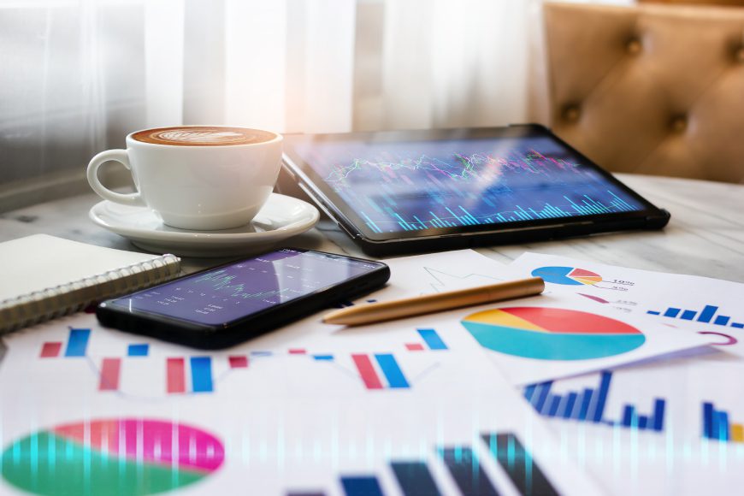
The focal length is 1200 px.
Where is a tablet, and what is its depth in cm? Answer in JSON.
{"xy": [461, 186], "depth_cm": 84.2}
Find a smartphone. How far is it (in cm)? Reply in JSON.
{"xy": [242, 297], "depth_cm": 63.4}
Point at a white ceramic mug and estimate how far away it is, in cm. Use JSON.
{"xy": [196, 174], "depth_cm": 72.0}
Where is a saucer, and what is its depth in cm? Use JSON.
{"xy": [208, 243], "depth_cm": 71.6}
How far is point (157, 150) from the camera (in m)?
0.715
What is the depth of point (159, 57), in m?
0.933
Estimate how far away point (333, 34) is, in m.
1.052
